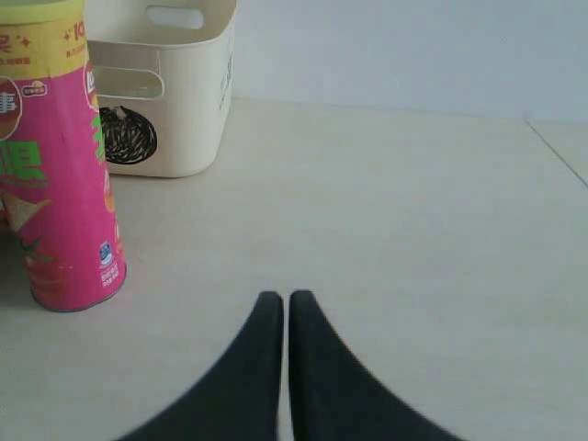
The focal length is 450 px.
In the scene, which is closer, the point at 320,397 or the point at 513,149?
the point at 320,397

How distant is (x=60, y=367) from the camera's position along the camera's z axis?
0.29 metres

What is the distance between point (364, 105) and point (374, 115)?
27 millimetres

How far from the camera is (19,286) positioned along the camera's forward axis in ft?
1.14

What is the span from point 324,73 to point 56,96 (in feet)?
1.46

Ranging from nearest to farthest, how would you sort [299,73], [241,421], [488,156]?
[241,421] → [488,156] → [299,73]

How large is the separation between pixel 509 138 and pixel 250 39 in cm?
37.5

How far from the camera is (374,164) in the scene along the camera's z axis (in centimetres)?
53.4

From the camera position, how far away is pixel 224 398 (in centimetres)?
7.0

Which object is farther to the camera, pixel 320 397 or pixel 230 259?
pixel 230 259

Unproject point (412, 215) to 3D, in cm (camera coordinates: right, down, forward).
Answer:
(12.1, 1.4, 45.7)

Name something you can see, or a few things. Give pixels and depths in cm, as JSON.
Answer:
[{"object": "pink tube", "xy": [55, 184], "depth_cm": 26.6}]

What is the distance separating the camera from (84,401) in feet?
0.91

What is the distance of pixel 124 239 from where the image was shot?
15.62 inches

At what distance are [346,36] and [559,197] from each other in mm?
325

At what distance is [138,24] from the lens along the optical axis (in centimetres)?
59.2

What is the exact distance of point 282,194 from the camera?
46.9 centimetres

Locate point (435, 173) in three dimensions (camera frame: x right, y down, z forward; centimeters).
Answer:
(16.7, -3.3, 52.9)
